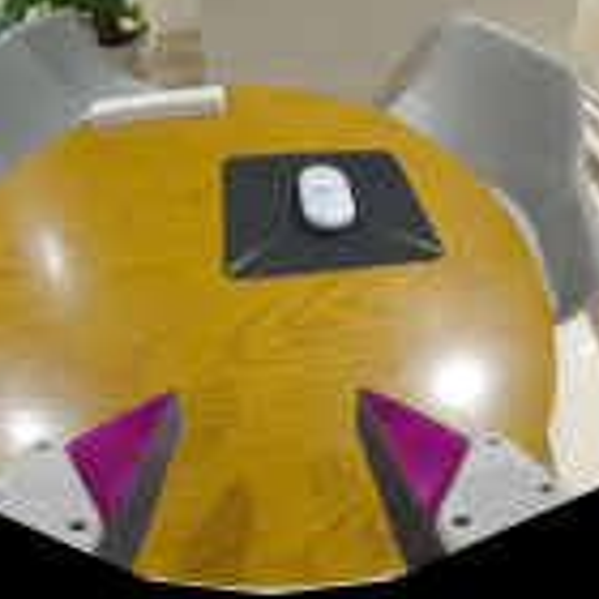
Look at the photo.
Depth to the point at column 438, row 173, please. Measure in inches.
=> 19.5 inches, roughly.
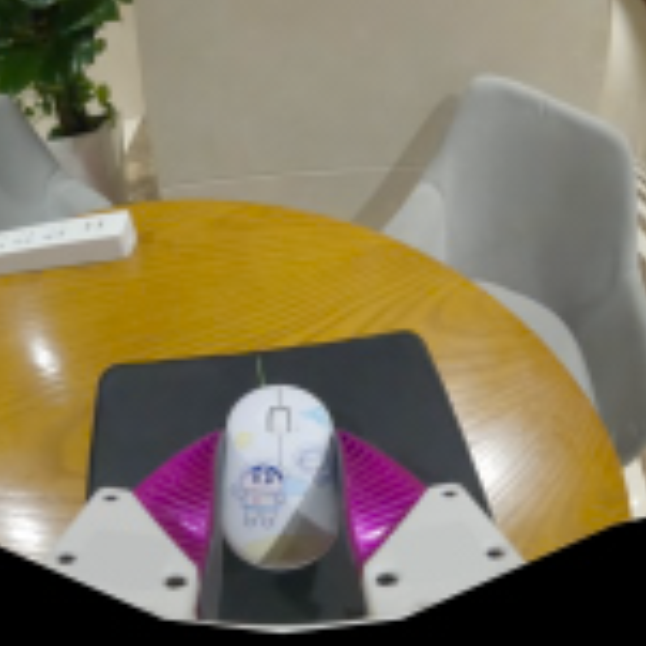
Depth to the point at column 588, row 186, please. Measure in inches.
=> 25.4 inches, roughly.
